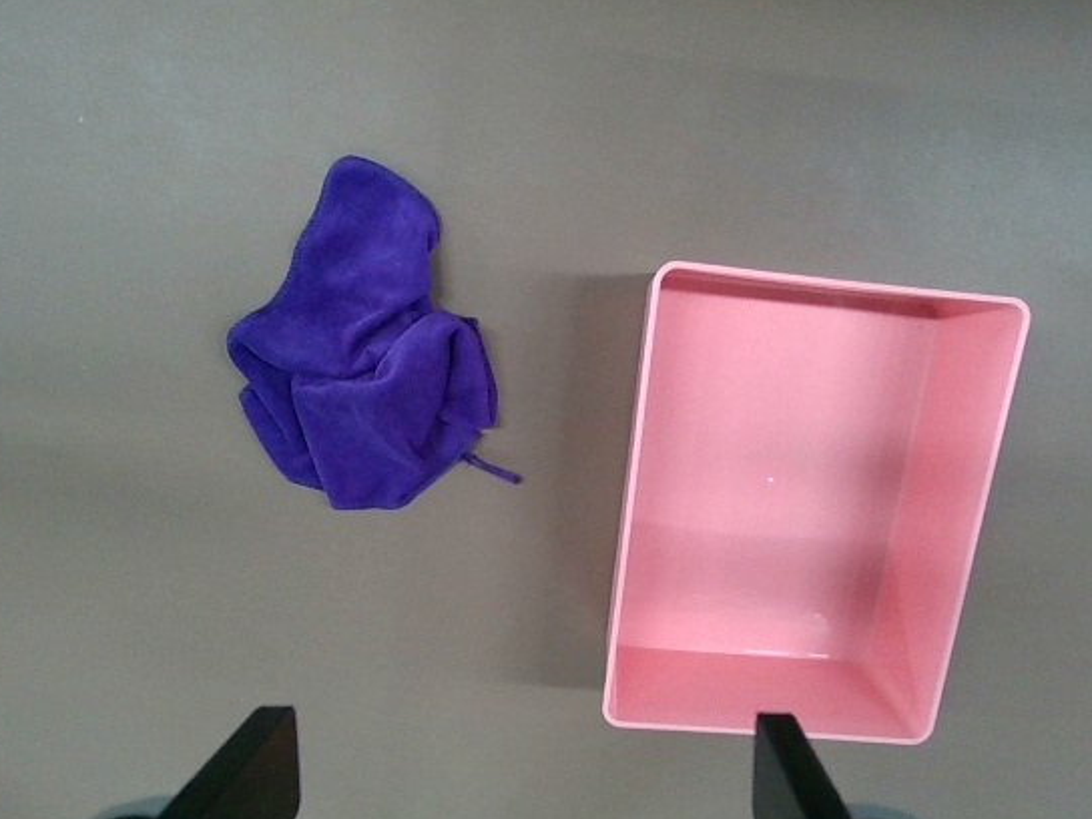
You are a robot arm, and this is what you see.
Please say whether the purple cloth near (368, 396) is narrow enough for gripper fingers that open to 10 centimetres. Answer yes or no. no
Locate the purple cloth near (368, 396) first; is the pink bin near (817, 420) on its left or right side in the image? right
